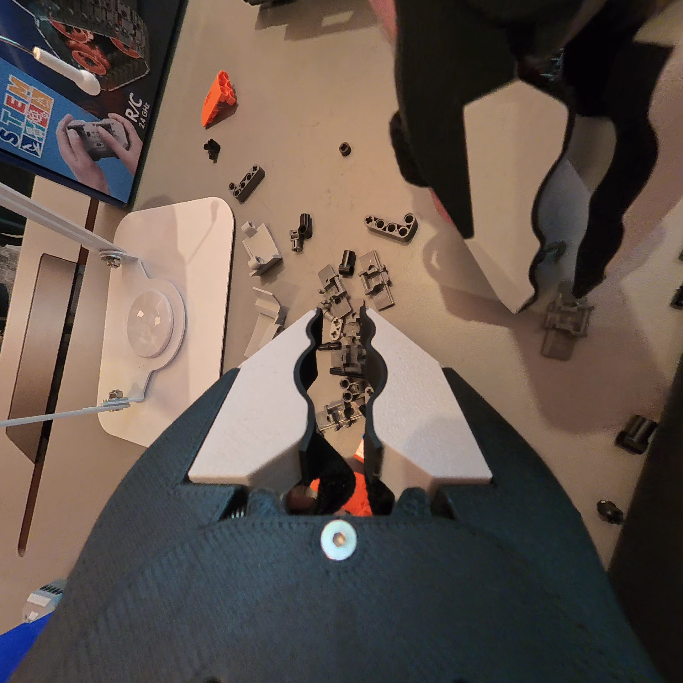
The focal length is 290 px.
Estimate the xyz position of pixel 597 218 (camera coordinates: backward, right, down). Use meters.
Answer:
(-0.106, 0.095, -0.045)

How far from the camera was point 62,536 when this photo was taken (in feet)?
1.056

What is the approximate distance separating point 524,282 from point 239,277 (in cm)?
19.9

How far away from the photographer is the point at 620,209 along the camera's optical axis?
9.4 centimetres

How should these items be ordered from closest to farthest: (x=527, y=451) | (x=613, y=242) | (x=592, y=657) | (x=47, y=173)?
1. (x=592, y=657)
2. (x=527, y=451)
3. (x=613, y=242)
4. (x=47, y=173)

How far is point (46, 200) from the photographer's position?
0.382 metres

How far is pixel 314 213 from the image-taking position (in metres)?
0.209

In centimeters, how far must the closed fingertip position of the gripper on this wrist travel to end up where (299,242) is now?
8.5

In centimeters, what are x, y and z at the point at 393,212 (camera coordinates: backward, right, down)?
(-18.4, 3.4, -8.2)

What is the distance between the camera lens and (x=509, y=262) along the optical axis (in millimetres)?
108

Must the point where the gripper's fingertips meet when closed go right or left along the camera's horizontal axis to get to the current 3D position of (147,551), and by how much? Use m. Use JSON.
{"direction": "left", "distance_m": 0.035}

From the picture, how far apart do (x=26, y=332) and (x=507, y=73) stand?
0.564 m

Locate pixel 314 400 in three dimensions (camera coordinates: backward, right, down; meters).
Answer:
(-0.200, -0.019, 0.041)

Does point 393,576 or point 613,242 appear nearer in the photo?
point 393,576

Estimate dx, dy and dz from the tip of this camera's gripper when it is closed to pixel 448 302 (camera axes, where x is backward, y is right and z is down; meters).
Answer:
(-0.016, 0.063, -0.008)

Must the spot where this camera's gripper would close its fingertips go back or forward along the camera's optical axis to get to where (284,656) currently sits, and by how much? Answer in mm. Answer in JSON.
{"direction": "back", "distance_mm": 114}

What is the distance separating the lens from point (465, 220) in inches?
3.75

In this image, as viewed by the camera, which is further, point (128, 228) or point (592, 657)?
point (128, 228)

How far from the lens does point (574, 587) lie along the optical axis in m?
0.047

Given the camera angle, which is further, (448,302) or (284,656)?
(448,302)

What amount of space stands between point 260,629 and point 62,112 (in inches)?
14.80

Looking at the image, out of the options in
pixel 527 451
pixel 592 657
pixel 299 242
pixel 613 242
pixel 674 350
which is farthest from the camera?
pixel 299 242

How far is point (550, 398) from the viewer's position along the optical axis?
145 mm

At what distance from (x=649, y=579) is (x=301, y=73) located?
35.4 centimetres

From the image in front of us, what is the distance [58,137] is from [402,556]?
0.377m

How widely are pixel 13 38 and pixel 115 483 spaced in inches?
14.59

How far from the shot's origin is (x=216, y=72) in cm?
25.9
